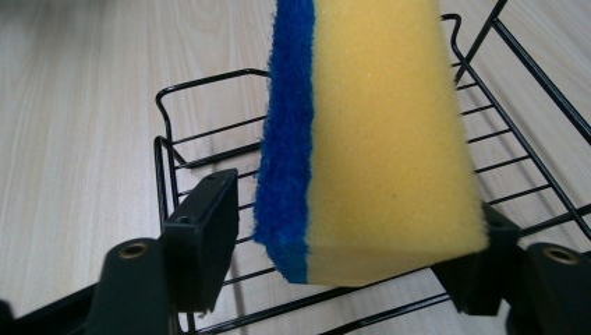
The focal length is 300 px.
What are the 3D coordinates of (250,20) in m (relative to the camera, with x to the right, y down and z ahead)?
(-0.041, -0.135, 0.278)

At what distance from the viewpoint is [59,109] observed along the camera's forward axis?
0.253 meters

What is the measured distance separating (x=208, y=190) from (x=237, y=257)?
0.369 ft

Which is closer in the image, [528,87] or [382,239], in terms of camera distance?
[382,239]

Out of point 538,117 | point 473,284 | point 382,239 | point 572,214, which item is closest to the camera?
point 382,239

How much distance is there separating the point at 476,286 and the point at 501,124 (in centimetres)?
17.9

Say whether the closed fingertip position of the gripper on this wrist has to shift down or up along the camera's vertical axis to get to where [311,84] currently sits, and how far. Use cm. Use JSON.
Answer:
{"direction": "up", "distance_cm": 2.2}

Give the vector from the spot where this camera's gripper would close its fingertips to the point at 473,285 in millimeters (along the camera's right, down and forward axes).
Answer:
(32, 21, -43)

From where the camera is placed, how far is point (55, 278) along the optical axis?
0.626ft

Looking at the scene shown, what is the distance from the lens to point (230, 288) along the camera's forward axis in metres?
0.178

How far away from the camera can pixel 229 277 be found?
18.1cm

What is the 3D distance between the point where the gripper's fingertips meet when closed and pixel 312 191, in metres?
0.064

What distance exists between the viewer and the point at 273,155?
0.170 ft

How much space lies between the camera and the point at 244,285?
17.8cm

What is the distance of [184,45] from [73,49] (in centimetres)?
11.2

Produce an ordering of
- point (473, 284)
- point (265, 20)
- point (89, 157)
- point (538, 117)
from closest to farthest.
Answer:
point (473, 284), point (538, 117), point (89, 157), point (265, 20)

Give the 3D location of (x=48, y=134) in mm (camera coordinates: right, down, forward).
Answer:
(-199, -26, 242)

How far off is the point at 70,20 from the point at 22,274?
9.89 inches

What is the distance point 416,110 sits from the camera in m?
0.054

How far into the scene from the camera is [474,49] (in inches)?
7.21

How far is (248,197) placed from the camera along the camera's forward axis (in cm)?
20.2

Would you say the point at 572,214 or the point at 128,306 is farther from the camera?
the point at 572,214

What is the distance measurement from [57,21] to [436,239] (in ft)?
1.329

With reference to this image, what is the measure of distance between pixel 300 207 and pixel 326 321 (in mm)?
142

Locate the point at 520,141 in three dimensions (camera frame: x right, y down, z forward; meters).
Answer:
(0.125, -0.014, 0.166)

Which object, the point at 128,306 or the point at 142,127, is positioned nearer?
the point at 128,306

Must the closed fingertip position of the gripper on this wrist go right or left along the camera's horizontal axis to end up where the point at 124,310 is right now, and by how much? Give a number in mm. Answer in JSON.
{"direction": "left", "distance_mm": 38}
